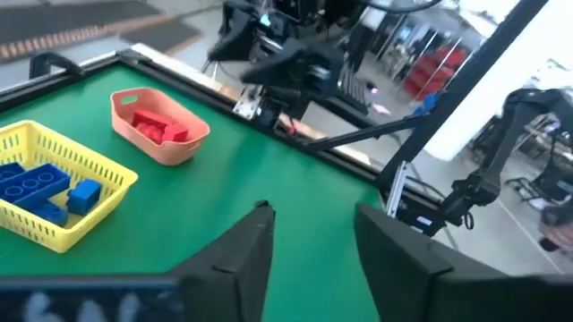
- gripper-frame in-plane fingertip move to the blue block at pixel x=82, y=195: 26.0 centimetres left and 9.9 centimetres down
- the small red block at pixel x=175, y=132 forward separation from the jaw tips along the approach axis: 37.1 centimetres
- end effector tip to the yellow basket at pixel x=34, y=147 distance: 43.1 centimetres
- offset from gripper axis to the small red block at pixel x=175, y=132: 19.9 centimetres left and 6.0 centimetres down
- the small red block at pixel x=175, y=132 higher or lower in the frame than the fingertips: higher
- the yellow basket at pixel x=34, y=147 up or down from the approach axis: down
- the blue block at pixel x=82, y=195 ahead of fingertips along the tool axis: 21.6 centimetres
